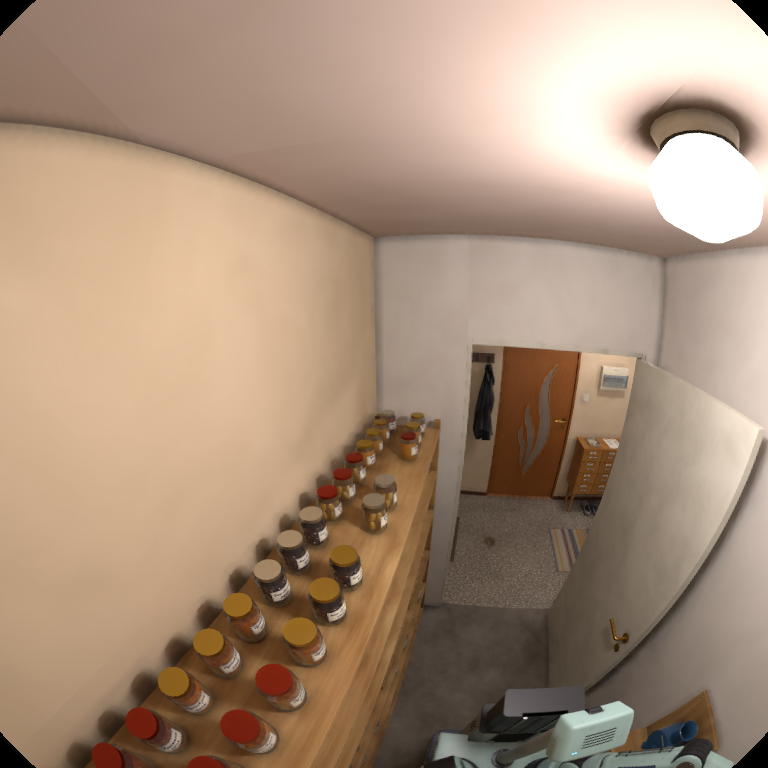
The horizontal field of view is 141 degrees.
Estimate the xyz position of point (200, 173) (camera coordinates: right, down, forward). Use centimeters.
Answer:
(-35.1, -40.3, 43.0)

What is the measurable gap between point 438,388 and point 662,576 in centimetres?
134.8

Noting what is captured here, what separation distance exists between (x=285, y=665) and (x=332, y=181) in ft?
3.502

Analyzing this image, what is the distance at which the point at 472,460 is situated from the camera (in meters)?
3.364

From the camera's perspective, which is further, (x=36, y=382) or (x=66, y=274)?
(x=66, y=274)

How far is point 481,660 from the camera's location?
1.481 metres

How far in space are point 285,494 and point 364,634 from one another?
0.461m

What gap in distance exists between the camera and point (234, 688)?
333 millimetres

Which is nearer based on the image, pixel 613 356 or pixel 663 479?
pixel 663 479

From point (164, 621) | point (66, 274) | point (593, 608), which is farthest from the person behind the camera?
point (593, 608)

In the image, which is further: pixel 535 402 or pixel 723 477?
pixel 535 402

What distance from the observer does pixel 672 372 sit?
1023 mm

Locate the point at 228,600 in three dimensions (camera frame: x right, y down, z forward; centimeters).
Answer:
(-30.3, 42.2, 45.4)

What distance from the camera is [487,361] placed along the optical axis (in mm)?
2973

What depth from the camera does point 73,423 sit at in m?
0.274

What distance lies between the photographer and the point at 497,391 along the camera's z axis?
308.1 cm

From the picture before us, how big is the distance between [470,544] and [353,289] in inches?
102.55

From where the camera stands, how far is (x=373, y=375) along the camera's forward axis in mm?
1575

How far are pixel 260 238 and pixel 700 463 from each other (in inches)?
57.94

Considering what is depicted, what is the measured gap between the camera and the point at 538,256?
123.4cm

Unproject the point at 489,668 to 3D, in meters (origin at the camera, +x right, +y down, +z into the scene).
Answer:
(0.715, 1.927, 1.405)

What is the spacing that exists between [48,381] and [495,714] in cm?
127.8

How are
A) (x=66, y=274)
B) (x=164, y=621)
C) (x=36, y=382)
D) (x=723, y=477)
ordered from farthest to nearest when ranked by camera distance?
(x=723, y=477) → (x=164, y=621) → (x=66, y=274) → (x=36, y=382)
